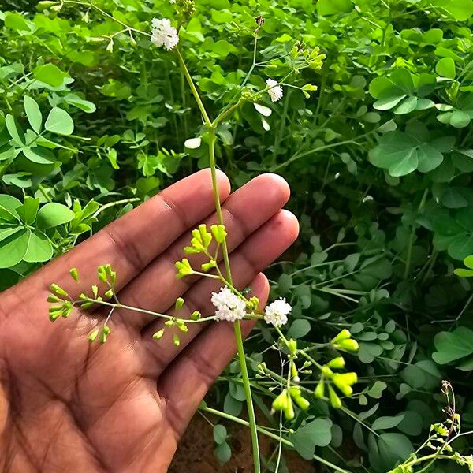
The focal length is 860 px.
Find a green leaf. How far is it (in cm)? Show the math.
Pixel: (312, 437)
Edges: (296, 450), (331, 421)
Size in the image = sqrt((331 - 296)^2 + (450 - 421)^2) = 45 px
Physical size ≈ 2.2 cm
Depth = focal length * physical size / size in the image = 860 * 2.2 / 45 = 42.0 cm
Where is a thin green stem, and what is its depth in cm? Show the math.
Pixel: (271, 436)
Edges: (202, 406), (350, 472)
Size in the image = sqrt((350 - 202)^2 + (472 - 406)^2) = 162 px
Physical size ≈ 8.0 cm
Depth = focal length * physical size / size in the image = 860 * 8.0 / 162 = 42.5 cm
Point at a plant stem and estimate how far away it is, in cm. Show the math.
Pixel: (226, 262)
Edges: (176, 47), (258, 470)
Size in the image = sqrt((258 - 176)^2 + (470 - 47)^2) = 431 px
Physical size ≈ 18.6 cm
Depth = focal length * physical size / size in the image = 860 * 18.6 / 431 = 37.1 cm
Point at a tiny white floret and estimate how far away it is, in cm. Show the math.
Pixel: (228, 305)
Edges: (212, 292), (241, 318)
Size in the image = sqrt((241 - 212)^2 + (318 - 292)^2) = 39 px
Physical size ≈ 1.6 cm
Depth = focal length * physical size / size in the image = 860 * 1.6 / 39 = 35.3 cm
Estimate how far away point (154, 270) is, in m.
0.43
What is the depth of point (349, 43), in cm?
48.8
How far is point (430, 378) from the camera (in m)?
0.44
